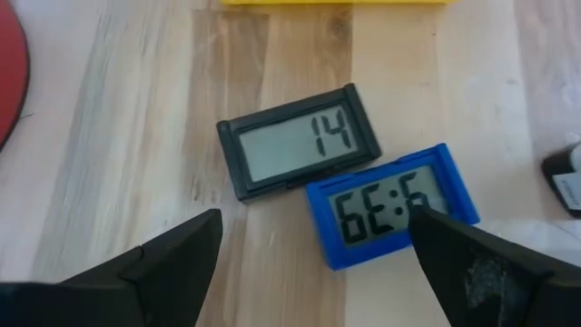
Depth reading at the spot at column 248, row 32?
152mm
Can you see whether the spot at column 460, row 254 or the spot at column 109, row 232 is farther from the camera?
The spot at column 109, row 232
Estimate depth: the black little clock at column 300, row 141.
128mm
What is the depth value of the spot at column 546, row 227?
132mm
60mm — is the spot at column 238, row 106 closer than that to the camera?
No
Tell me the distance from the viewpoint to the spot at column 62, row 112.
139mm
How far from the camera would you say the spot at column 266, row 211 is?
131mm
